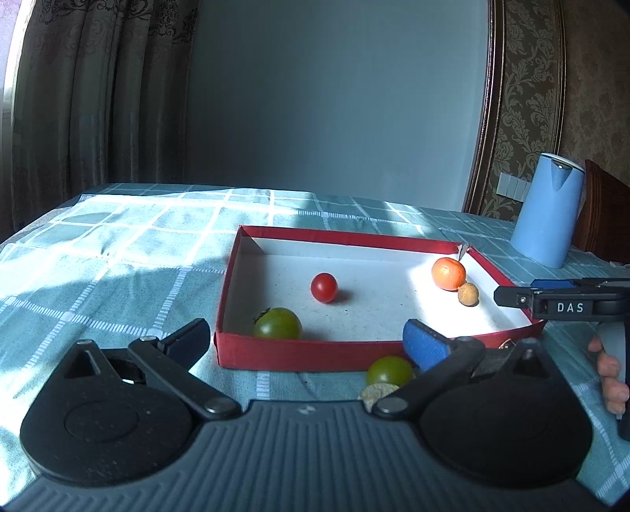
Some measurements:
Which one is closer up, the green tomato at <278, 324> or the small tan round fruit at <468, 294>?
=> The green tomato, I think.
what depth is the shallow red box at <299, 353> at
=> It's 0.183 m away.
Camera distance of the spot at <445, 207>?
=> Maybe 1.137 m.
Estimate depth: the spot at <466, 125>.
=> About 0.983 m.
